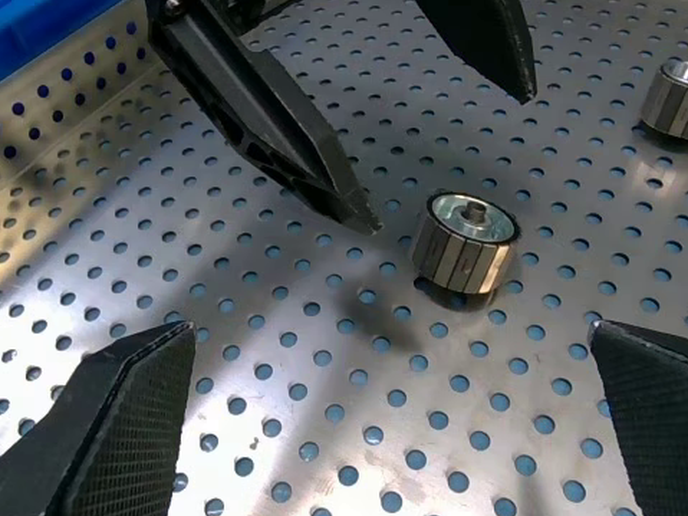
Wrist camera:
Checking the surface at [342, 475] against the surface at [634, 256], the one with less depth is the surface at [342, 475].
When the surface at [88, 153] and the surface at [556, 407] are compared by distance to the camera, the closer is the surface at [556, 407].
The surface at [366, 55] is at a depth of 309 millimeters.
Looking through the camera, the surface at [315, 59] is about 310 millimeters away.
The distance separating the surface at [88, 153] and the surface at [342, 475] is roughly 208 millimeters.
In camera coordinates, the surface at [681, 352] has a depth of 80 millimeters.
